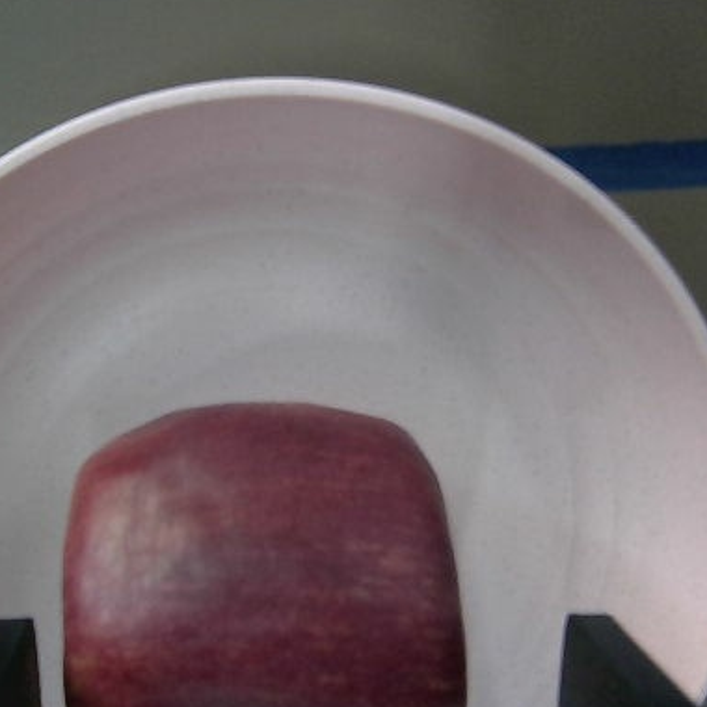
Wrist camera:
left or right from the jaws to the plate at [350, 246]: Right.
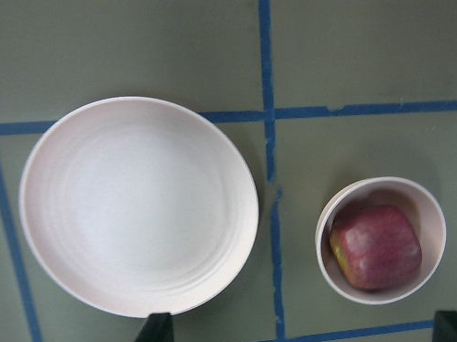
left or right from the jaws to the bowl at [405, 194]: Right.
